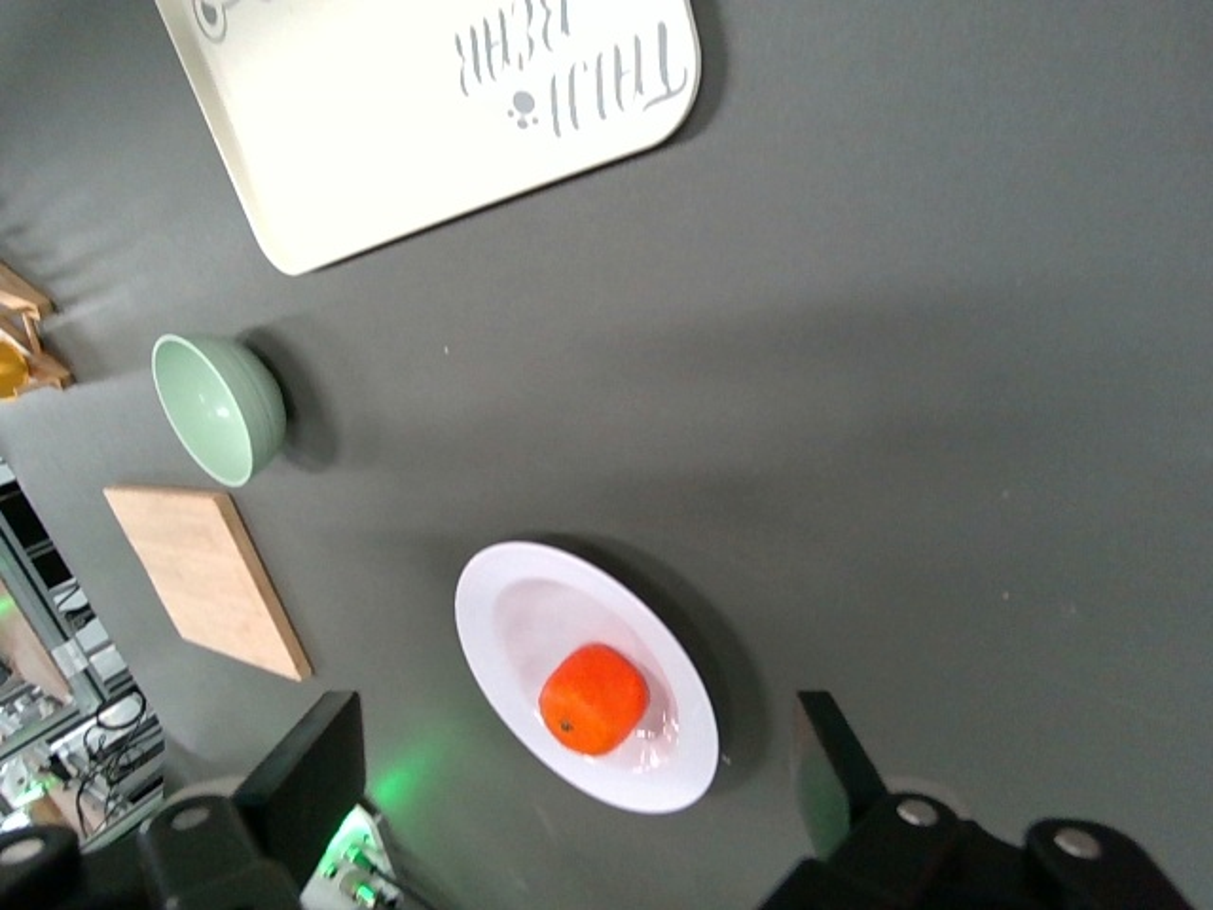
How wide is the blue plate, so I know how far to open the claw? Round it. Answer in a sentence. I don't see any blue plate in this image.
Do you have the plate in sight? Yes.
